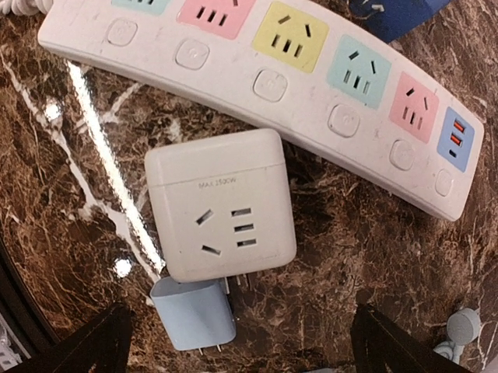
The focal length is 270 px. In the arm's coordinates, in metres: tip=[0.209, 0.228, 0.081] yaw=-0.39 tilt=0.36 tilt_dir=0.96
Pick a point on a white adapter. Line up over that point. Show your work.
White adapter: at (220, 197)
Spot straight below the gripper: (233, 259)
Offset right in the image ≈ -0.007 m
Offset up in the image ≈ 0.047 m
Image right, in the arm's axes = (cos(yaw), sin(yaw)) = (cos(-0.39), sin(-0.39)) = (0.925, -0.380)
Image up, in the arm's axes = (-sin(yaw), cos(yaw)) = (0.380, 0.925)
Move = offset right × image right + offset up × image up = -0.007 × (0.925, -0.380) + 0.047 × (0.380, 0.925) = (0.011, 0.046) m
Goal = tip + move = (0.209, 0.228) + (0.011, 0.046) = (0.220, 0.274) m
Distance to move = √(0.011² + 0.046²) = 0.047 m
Lined up to begin with (within 0.02 m)? 0.047 ≥ 0.02, so no
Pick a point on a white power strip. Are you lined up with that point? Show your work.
White power strip: at (285, 66)
Spot straight below the gripper: (233, 259)
Offset right in the image ≈ 0.025 m
Offset up in the image ≈ 0.108 m
Image right, in the arm's axes = (cos(yaw), sin(yaw)) = (cos(-0.39), sin(-0.39)) = (0.925, -0.380)
Image up, in the arm's axes = (-sin(yaw), cos(yaw)) = (0.380, 0.925)
Move = offset right × image right + offset up × image up = 0.025 × (0.925, -0.380) + 0.108 × (0.380, 0.925) = (0.064, 0.090) m
Goal = tip + move = (0.209, 0.228) + (0.064, 0.090) = (0.273, 0.318) m
Distance to move = √(0.064² + 0.090²) = 0.110 m
Lined up (within 0.02 m)? 0.110 ≥ 0.02, so no
